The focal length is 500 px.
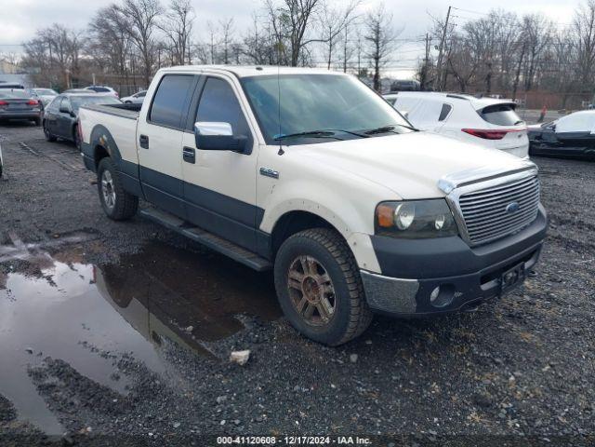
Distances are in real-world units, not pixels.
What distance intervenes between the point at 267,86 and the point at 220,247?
4.79 ft

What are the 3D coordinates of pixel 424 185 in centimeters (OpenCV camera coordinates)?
(81, -24, 321)

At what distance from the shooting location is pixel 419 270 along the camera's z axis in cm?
305

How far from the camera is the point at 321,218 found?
355 cm

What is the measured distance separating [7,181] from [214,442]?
8.55m

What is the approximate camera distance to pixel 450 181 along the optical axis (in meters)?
3.21

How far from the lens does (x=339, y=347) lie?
3.67 metres

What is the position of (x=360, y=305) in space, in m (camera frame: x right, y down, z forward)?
(0.42, 0.55, 3.34)

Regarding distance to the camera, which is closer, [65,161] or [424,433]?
[424,433]

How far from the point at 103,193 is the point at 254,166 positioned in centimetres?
369

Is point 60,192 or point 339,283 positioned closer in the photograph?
point 339,283

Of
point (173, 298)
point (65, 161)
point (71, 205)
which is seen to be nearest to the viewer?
point (173, 298)

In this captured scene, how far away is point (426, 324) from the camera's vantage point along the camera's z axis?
405cm

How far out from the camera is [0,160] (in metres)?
9.30

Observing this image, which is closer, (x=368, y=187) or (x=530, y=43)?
(x=368, y=187)

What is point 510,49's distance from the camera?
50.8 metres

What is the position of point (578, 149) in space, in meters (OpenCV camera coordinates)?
(6.84, -1.80, 12.19)

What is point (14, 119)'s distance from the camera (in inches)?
770

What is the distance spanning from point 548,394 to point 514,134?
6.71 metres

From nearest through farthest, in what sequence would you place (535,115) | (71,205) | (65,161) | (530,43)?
(71,205), (65,161), (535,115), (530,43)

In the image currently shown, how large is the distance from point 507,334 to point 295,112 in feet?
8.06

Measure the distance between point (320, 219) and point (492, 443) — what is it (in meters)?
1.77

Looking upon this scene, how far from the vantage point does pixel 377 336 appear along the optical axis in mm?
3873
